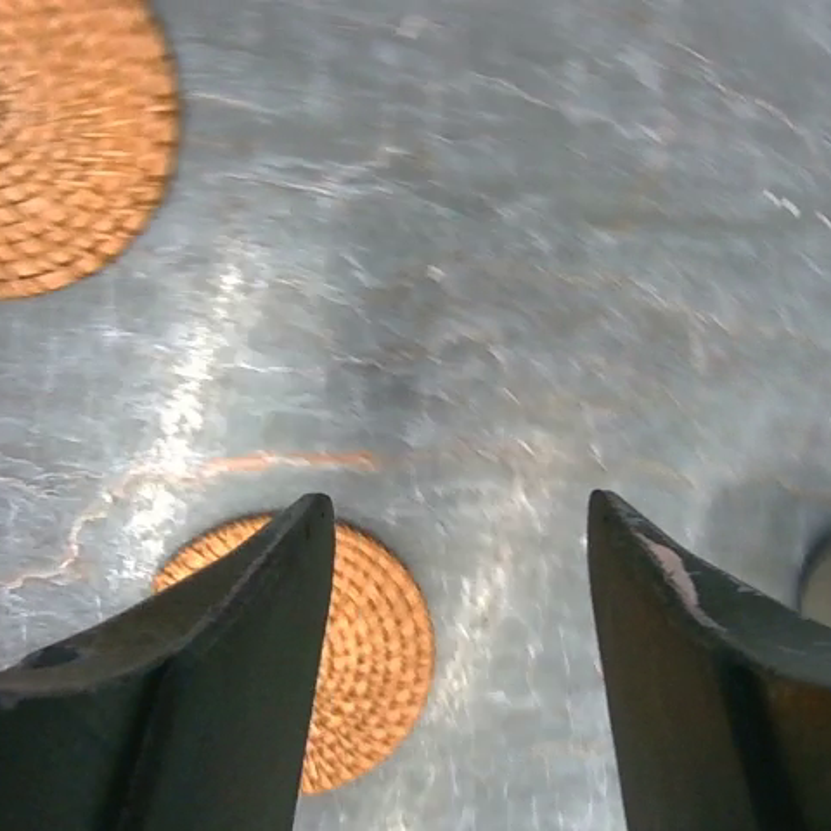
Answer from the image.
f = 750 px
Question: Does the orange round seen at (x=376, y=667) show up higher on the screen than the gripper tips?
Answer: No

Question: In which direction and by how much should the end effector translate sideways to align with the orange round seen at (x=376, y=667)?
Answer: Left by 0.029 metres

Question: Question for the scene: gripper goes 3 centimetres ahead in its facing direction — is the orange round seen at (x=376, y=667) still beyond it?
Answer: No

